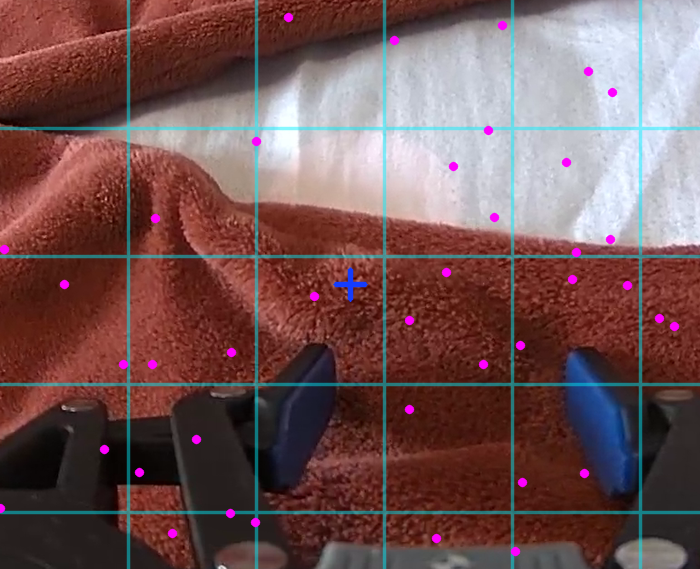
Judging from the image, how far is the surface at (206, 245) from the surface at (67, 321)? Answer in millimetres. 57
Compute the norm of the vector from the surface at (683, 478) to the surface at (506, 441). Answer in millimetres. 72
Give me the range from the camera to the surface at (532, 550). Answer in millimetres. 60
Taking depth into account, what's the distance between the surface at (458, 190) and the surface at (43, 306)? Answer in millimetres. 136
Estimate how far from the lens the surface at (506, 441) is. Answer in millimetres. 141
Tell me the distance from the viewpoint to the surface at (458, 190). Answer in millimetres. 196
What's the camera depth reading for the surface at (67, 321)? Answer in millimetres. 204
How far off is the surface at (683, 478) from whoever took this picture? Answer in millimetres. 70
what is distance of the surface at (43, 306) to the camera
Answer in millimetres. 205
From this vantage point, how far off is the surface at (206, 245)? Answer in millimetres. 187
